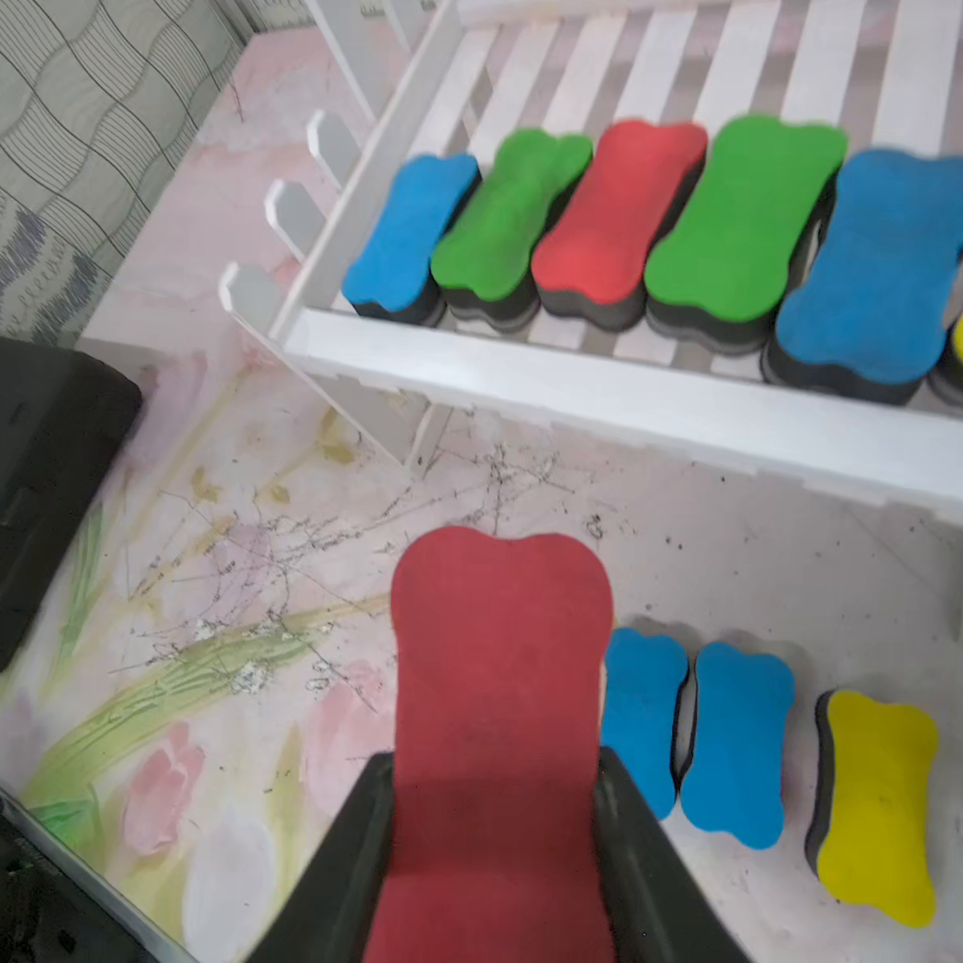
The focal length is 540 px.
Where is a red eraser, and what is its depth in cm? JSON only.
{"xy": [629, 198], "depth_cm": 17.7}
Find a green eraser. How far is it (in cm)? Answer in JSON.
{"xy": [479, 266], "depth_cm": 18.8}
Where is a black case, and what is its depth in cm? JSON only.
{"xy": [35, 409], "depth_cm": 39.5}
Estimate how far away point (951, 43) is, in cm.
18.4
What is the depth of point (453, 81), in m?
0.263
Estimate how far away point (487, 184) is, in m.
0.200
